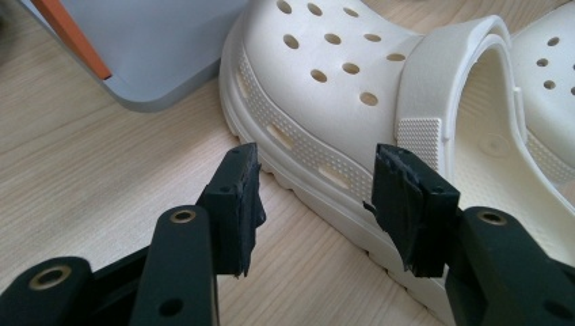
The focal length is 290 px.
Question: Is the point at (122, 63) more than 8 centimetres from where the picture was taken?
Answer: yes

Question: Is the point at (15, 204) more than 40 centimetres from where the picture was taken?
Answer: no

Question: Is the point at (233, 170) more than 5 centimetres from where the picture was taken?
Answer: yes

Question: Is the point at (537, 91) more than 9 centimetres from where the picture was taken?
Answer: yes

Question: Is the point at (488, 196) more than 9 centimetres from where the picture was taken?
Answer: yes

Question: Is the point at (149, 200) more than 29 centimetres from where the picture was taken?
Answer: no

